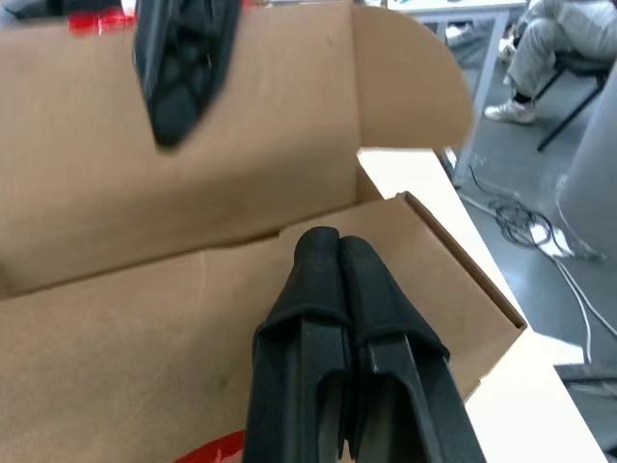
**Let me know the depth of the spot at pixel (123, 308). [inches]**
4.5 inches or so.

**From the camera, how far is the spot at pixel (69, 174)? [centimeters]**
About 14.2 centimeters.

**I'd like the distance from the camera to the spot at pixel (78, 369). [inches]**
4.0 inches from the camera.

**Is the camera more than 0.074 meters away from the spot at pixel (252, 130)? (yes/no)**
Yes.

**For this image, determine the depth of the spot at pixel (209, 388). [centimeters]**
Close to 9.6 centimeters.

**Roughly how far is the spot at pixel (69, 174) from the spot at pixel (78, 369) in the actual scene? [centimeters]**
roughly 7.6 centimeters

